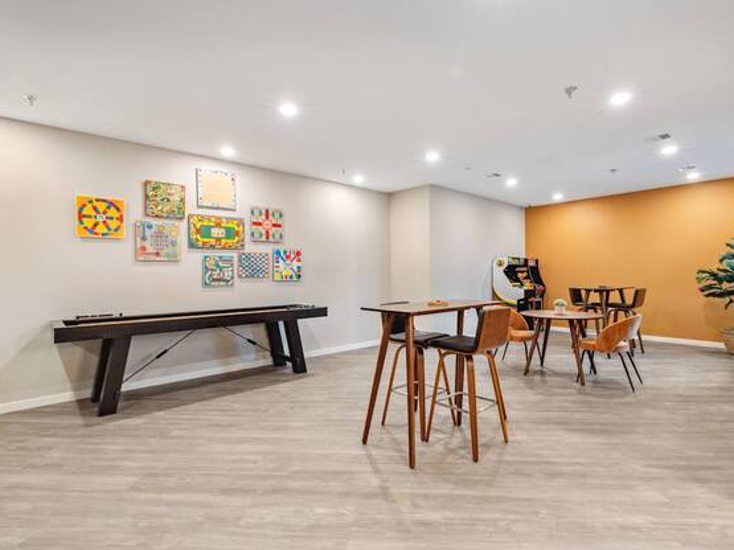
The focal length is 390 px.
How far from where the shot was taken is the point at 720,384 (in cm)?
412

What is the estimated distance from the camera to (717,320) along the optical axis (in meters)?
6.15

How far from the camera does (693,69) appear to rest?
2909 millimetres

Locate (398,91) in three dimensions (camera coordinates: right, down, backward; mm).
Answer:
(272, -1555, -3264)

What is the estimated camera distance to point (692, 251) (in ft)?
21.1

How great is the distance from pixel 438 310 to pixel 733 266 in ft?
17.8

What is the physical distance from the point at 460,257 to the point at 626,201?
333 centimetres

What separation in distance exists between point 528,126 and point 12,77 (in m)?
4.53

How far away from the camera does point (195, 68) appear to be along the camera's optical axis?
2905mm

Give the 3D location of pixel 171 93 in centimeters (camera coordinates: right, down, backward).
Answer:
(-164, -153, -328)

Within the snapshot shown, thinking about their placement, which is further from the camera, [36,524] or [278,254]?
[278,254]

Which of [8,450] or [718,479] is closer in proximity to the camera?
[718,479]

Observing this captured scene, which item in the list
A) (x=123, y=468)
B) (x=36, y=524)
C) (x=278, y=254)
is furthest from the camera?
(x=278, y=254)

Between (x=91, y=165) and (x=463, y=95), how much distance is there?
3.88m

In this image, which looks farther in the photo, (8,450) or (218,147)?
(218,147)

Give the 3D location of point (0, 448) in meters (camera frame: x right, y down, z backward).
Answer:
(-2.67, 1.27, -2.87)

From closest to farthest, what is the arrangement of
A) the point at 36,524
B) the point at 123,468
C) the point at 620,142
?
the point at 36,524
the point at 123,468
the point at 620,142

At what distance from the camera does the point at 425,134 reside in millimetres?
4247

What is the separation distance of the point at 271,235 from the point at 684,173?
6365mm

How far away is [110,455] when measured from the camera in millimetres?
2720

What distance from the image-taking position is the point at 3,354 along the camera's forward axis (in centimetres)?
369

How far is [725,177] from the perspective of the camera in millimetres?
6067

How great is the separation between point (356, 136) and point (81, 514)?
3848 millimetres
